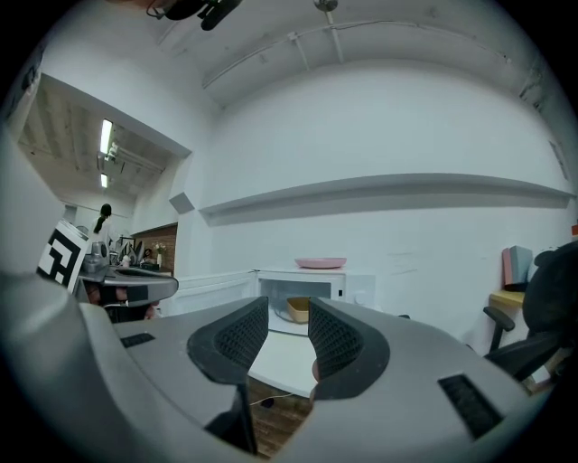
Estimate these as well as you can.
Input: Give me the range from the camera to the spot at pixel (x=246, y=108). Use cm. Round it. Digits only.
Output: 127
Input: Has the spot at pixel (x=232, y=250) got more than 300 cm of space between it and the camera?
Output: No.
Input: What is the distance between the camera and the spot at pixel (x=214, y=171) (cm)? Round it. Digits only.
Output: 122
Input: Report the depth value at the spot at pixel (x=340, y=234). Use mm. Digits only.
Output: 824
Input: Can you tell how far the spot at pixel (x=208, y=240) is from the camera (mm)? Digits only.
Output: 1309
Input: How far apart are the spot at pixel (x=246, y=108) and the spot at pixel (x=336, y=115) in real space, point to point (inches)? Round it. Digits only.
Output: 46
